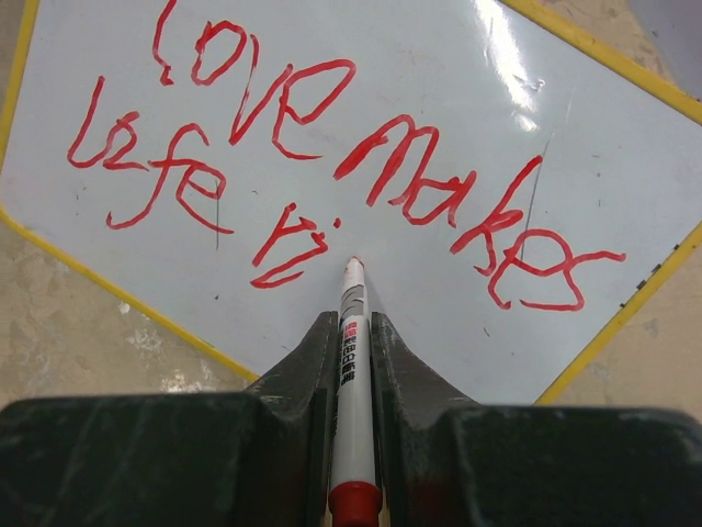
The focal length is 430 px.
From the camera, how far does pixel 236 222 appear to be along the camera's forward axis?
19.5cm

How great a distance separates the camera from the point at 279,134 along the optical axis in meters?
0.178

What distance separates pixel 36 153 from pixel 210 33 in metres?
0.108

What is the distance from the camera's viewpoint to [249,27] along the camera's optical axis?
0.550 ft

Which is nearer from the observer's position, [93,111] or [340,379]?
[340,379]

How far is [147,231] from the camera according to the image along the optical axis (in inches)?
8.10

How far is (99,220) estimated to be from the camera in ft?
0.689

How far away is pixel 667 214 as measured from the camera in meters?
0.166

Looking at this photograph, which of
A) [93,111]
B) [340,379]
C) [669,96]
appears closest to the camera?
[340,379]

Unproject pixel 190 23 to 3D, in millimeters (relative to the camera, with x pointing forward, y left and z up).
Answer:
(172, 68, 99)

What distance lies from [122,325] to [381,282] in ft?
0.786

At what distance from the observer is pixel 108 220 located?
209 millimetres

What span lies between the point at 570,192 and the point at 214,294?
0.165m

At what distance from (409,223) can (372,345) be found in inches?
2.99

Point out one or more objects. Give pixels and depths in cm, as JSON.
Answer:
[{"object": "marker", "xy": [351, 331], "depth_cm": 12.7}]

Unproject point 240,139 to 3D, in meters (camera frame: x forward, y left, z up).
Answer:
(0.182, 0.050, 0.055)

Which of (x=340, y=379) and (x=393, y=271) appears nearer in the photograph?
(x=340, y=379)

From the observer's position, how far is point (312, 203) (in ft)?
0.608
